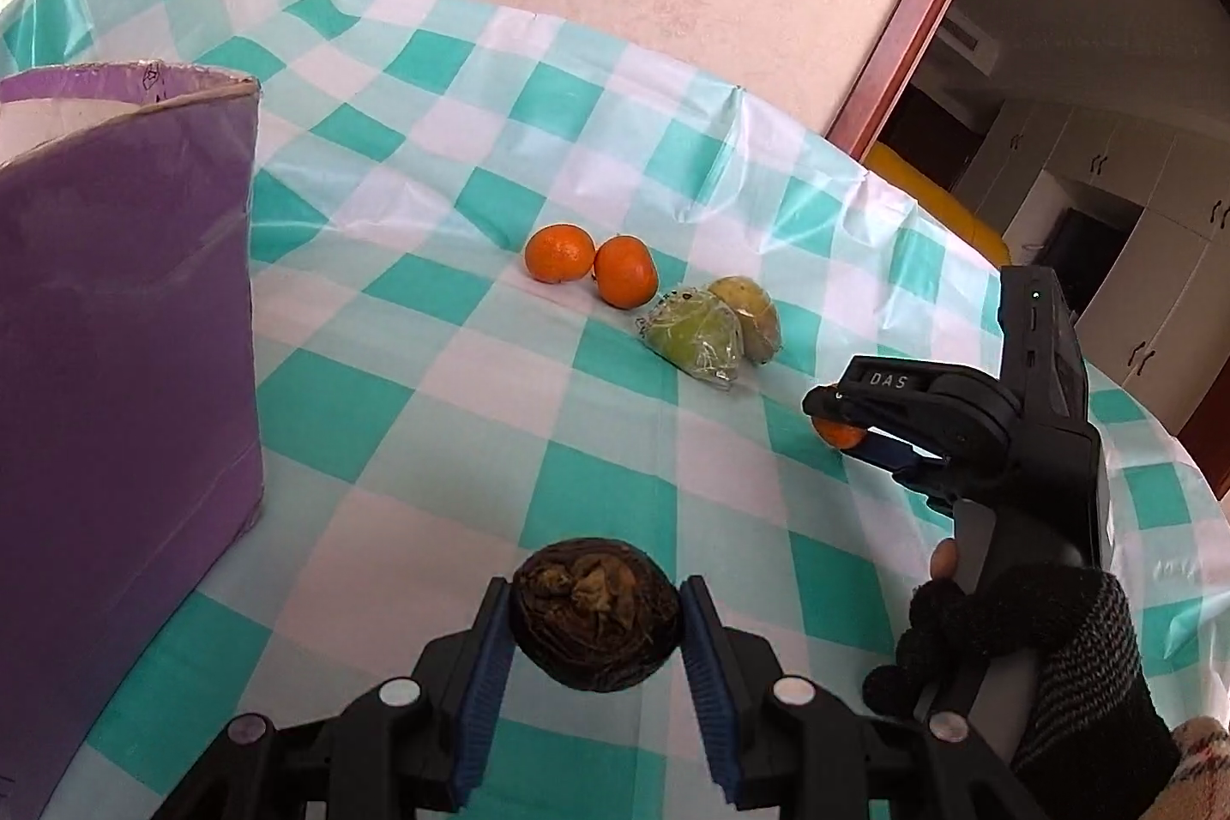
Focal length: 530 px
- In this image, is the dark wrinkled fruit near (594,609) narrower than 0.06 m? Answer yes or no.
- yes
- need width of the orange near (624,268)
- 0.037 m
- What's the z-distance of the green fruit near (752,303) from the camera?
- 0.303 m
